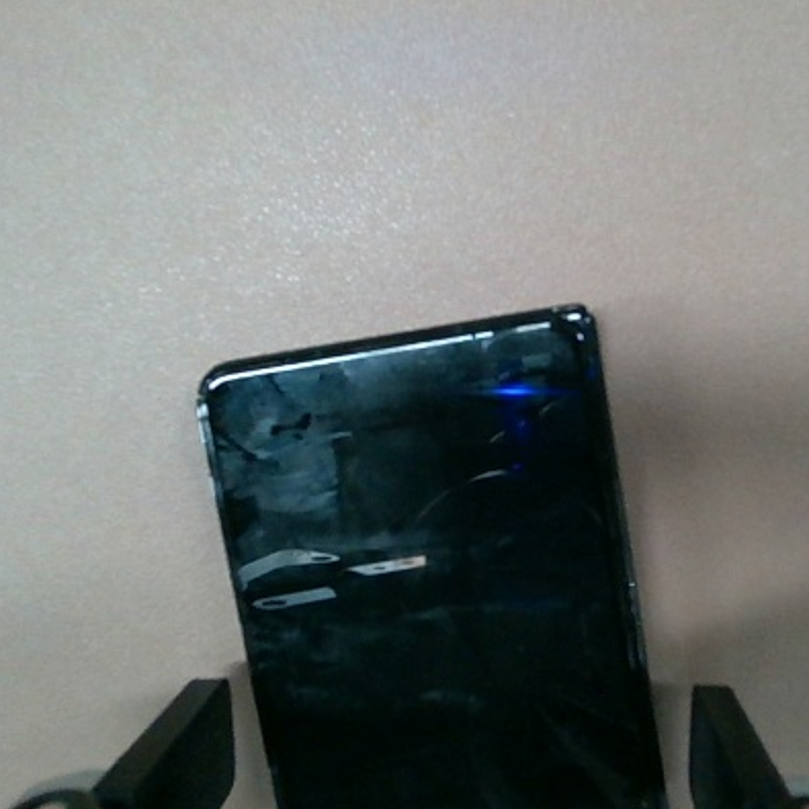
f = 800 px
**fingers -> the slab phone at (422, 599): lateral, vertical, depth?**
0.7 cm to the left, 3.1 cm up and 2.2 cm back

